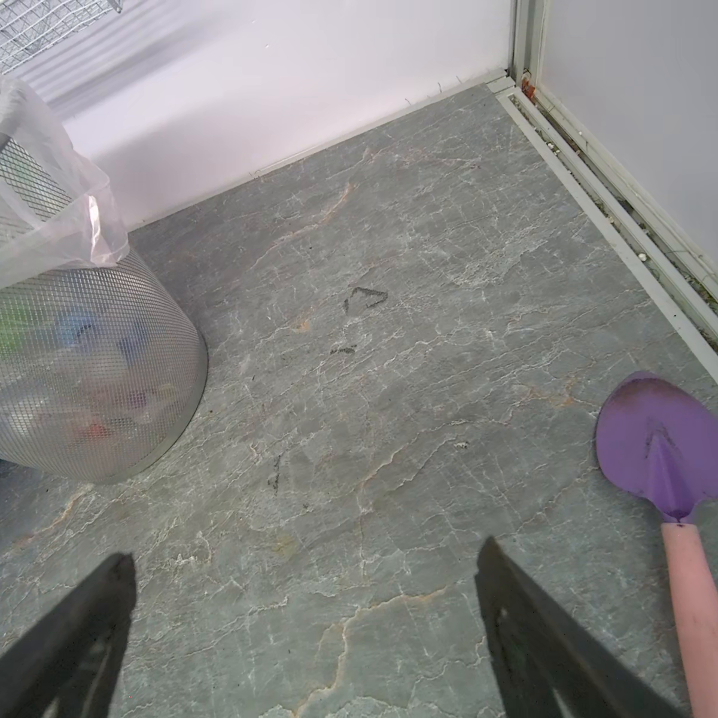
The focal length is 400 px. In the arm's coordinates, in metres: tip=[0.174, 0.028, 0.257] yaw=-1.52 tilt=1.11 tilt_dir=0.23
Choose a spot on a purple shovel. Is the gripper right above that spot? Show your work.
Purple shovel: at (663, 447)
Spot straight below the gripper: (423, 622)
Offset right in the picture ≈ 0.174 m
Offset up in the picture ≈ 0.085 m
Picture right, in the arm's axes = (cos(yaw), sin(yaw)) = (cos(-1.52), sin(-1.52)) = (0.051, -0.999)
Picture up, in the arm's axes = (-sin(yaw), cos(yaw)) = (0.999, 0.051)
Move = offset right * picture right + offset up * picture up = 0.174 * (0.051, -0.999) + 0.085 * (0.999, 0.051) = (0.094, -0.169) m
New position = tip + move = (0.174, 0.028) + (0.094, -0.169) = (0.268, -0.141) m
Distance to move = sqrt(0.094^2 + (-0.169)^2) = 0.193 m
Lined up (within 0.02 m)? 0.193 >= 0.02, so no
